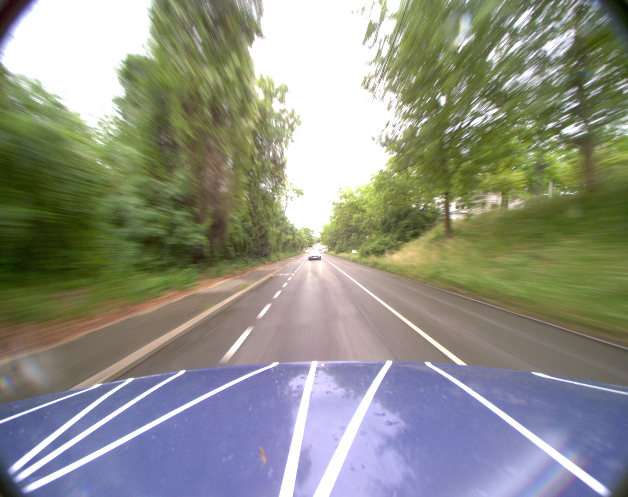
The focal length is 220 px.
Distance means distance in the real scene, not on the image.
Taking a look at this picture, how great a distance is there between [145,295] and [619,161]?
99.7 ft

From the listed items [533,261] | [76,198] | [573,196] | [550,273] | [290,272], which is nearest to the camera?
[76,198]

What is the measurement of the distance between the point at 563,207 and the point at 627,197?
1.93 m

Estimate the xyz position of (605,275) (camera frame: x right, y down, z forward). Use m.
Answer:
(6.88, 0.58, 5.22)

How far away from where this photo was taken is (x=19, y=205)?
3787mm

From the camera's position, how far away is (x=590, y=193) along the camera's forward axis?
898 centimetres

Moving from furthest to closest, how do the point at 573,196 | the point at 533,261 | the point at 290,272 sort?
the point at 290,272, the point at 573,196, the point at 533,261

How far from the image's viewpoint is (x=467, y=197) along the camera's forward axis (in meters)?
10.1

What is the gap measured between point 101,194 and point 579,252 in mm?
13024

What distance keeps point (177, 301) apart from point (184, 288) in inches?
52.3

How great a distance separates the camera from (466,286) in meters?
7.99

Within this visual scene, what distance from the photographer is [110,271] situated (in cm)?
611

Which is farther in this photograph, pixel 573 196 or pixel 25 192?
pixel 573 196

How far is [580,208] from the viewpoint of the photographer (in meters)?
8.68

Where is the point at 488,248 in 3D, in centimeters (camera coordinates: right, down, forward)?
(820, -12, 1045)

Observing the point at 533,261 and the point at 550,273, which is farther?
the point at 533,261

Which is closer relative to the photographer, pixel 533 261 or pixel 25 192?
pixel 25 192

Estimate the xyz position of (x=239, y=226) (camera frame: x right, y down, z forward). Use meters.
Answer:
(-5.01, -1.66, 14.70)

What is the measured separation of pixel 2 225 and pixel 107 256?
3720 millimetres

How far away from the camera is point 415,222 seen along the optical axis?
73.0ft

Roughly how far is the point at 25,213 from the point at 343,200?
44234 mm

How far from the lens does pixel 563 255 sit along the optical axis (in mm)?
7203

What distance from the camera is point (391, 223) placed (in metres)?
24.3
